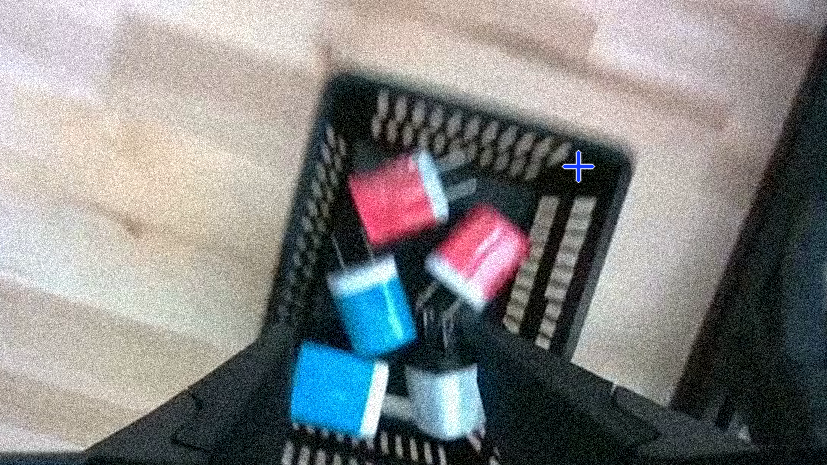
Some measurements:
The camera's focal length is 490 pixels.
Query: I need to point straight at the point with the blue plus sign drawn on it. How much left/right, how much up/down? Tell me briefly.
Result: It needs 7.9 centimeters to the right and 2.6 centimeters up.
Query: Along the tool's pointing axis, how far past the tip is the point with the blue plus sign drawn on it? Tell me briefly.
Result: 9.7 centimeters or so.
